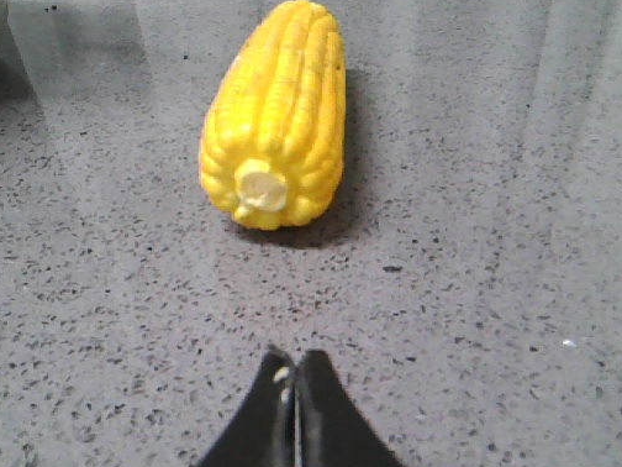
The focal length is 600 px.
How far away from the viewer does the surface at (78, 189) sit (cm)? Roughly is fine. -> Its depth is about 25 cm.
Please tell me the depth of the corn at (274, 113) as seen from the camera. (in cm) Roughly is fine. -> Around 20 cm.
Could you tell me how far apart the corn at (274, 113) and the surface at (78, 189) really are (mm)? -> I'd say 99 mm.
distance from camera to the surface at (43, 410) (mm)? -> That's 162 mm.
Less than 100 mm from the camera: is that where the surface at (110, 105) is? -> no
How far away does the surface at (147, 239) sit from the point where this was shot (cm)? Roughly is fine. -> Roughly 22 cm from the viewpoint.
